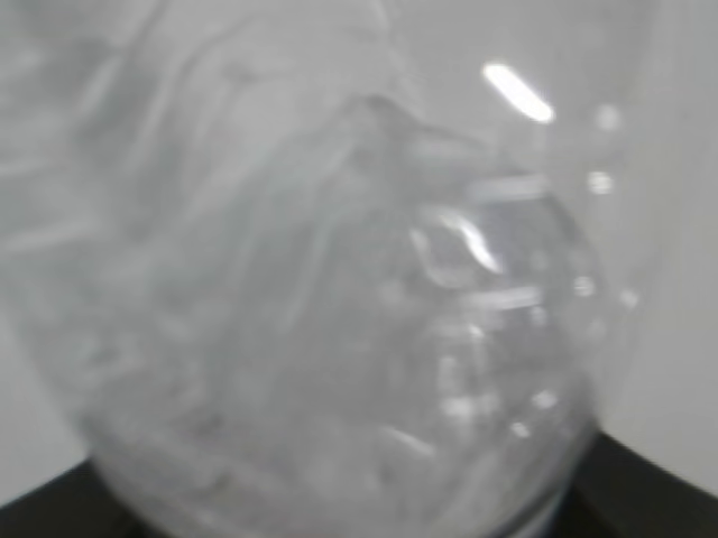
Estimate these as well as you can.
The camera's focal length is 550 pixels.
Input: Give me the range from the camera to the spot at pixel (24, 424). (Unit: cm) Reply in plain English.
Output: Depth: 25.0 cm.
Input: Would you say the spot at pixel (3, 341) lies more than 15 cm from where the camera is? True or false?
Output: true
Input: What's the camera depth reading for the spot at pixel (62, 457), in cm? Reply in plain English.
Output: Roughly 26.4 cm from the viewpoint.
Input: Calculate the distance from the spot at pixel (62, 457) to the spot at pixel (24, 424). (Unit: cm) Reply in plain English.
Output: I get 2.6 cm.
